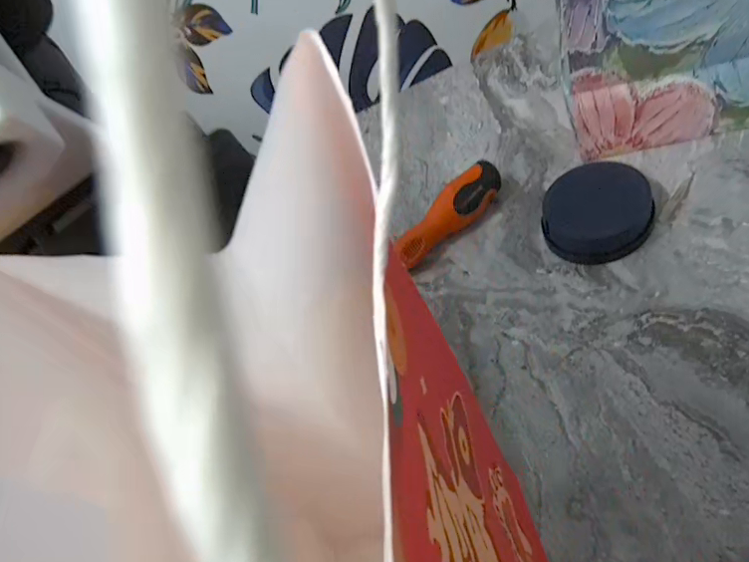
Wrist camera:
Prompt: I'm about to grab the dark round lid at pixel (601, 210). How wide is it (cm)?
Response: Approximately 8 cm.

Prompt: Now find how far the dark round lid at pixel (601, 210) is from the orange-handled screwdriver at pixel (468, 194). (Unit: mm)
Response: Around 107 mm.

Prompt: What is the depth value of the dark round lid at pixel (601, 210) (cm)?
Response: Roughly 49 cm from the viewpoint.

